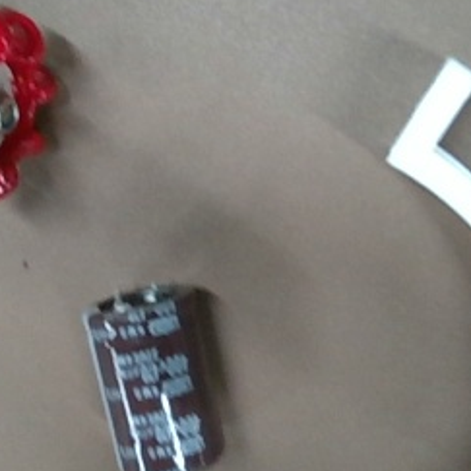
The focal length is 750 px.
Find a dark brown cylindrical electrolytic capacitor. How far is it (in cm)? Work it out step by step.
Position in the image: (144, 330)
Opposite edges: (104, 397), (204, 373)
Span in the image = √((204 − 104)² + (397 − 373)²) = 103 px
Physical span ≈ 2.7 cm
Depth = focal length × physical span / span in the image = 750 × 2.7 / 103 = 19.7 cm
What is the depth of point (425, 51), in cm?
18.2
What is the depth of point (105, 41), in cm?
20.2
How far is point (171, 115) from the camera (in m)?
0.202
